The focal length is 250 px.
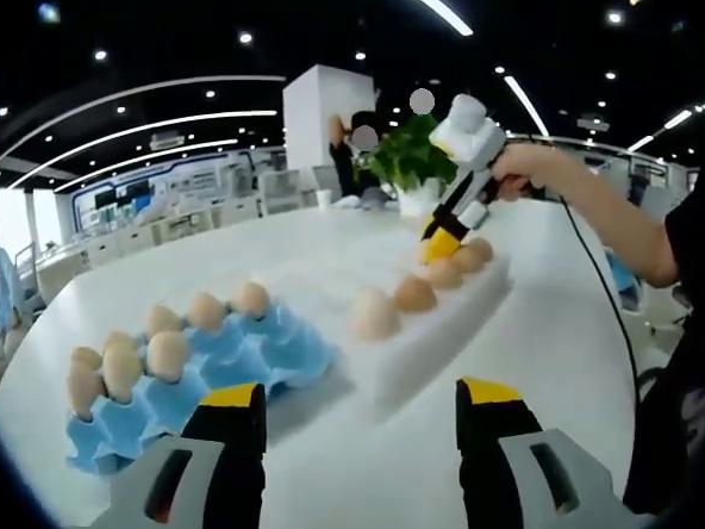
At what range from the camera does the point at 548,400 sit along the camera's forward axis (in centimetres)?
12.3

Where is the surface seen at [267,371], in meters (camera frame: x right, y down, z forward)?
(-0.059, 0.074, 0.158)

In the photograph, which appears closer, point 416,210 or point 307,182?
point 416,210

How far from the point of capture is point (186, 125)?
155.92 inches

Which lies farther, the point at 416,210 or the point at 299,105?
the point at 299,105

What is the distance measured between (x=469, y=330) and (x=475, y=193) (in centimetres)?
14.4

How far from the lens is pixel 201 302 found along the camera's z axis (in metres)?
0.21

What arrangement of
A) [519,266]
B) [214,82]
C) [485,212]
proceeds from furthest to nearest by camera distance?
[214,82] > [519,266] > [485,212]

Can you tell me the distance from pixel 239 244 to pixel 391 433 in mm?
601

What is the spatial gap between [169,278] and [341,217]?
571 mm

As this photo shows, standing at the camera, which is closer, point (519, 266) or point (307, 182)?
point (519, 266)

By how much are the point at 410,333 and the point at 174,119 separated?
5.51 meters

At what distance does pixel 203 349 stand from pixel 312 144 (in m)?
3.53

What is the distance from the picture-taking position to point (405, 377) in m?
0.17

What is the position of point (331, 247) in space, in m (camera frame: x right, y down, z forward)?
(-0.043, -0.036, 0.522)

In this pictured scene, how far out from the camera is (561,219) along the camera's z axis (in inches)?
27.47

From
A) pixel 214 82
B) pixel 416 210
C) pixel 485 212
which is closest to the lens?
pixel 485 212

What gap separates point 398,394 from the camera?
16.3cm

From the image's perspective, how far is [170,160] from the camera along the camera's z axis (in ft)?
13.41

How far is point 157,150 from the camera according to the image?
3847 mm

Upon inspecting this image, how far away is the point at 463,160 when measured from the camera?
244mm

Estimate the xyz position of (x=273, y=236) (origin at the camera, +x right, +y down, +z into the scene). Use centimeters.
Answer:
(-21.6, -7.6, 66.4)
